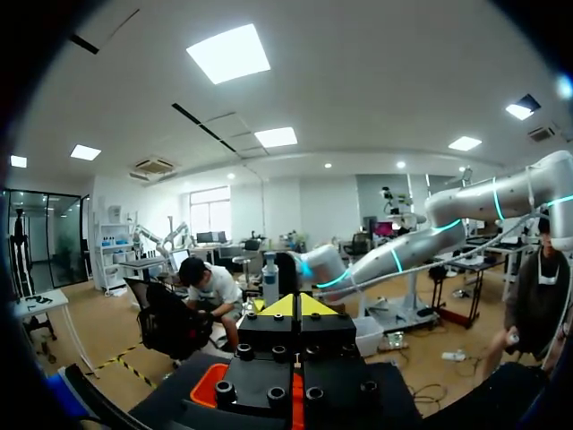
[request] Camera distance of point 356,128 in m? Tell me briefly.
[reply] It's 2.60m away.
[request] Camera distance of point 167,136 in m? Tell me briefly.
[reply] It's 2.12m away.
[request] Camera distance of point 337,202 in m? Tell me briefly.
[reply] It's 5.07m away.
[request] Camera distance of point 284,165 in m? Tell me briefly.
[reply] It's 4.05m away.
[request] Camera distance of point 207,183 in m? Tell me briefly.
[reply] It's 4.69m away.
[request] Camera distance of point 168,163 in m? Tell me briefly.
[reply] It's 3.09m away.
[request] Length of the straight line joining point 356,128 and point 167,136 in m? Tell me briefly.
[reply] Approximately 2.89m.
